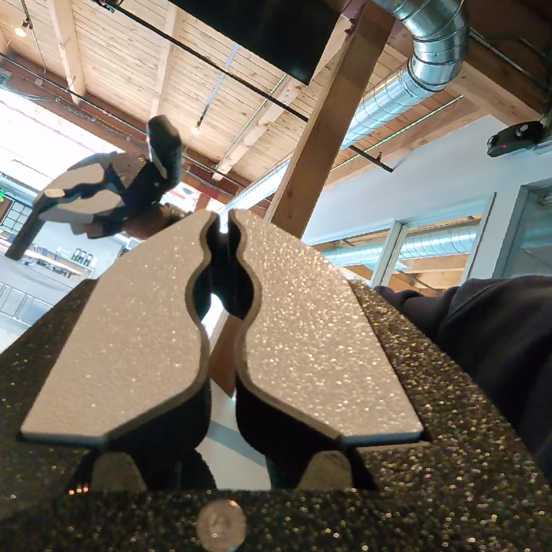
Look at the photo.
- Which sits further from the lens, the spot at (205, 85) or the spot at (420, 428)?
- the spot at (205, 85)
- What is the true 3D distance from the spot at (310, 140) to the spot at (425, 332)?
- roughly 1.764 metres
- Find which of the spot at (59, 22) and the spot at (310, 140) lies farther from the camera.
- the spot at (59, 22)
- How far from the camera would you say the spot at (111, 194) is?
- roughly 0.451 metres
